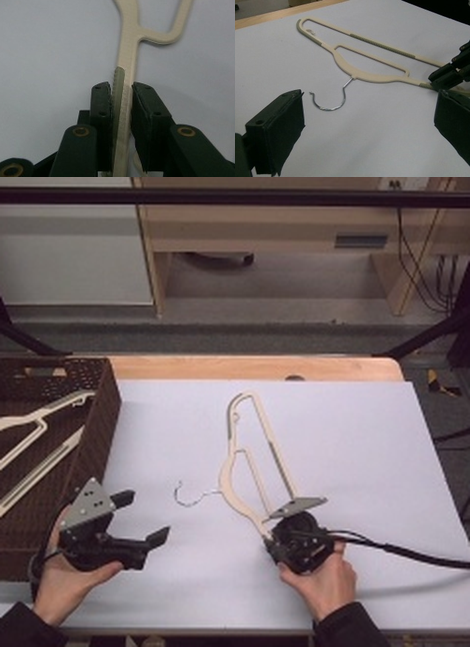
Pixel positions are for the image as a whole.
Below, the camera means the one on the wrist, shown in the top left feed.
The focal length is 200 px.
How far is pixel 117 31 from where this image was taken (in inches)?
4.33

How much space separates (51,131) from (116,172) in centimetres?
3.5

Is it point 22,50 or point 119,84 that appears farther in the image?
point 22,50

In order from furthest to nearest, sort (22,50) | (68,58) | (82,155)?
1. (22,50)
2. (68,58)
3. (82,155)

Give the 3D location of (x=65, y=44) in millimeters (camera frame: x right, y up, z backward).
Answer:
(-29, 24, -110)

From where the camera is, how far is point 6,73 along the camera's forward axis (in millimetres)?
123

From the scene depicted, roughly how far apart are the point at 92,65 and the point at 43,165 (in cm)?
5.5

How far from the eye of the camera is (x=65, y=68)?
104mm

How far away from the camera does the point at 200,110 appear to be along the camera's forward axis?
9.5 centimetres

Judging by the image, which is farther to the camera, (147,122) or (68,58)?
(68,58)

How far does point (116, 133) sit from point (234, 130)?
0.171 ft

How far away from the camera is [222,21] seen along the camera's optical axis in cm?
10.8

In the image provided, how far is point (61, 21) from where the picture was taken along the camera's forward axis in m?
0.117

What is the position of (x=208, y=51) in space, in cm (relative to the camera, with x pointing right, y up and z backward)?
(4.4, 1.8, -10.2)

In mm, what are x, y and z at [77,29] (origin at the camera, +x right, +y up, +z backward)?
(-23, 33, -113)

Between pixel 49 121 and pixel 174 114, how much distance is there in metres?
0.059

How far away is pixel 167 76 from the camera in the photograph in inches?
3.91

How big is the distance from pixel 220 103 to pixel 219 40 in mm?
32

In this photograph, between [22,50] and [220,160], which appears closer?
[220,160]

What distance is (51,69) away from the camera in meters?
0.105

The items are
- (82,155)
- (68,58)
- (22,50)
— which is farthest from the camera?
(22,50)

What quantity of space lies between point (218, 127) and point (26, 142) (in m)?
0.095

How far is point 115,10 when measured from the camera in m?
0.116
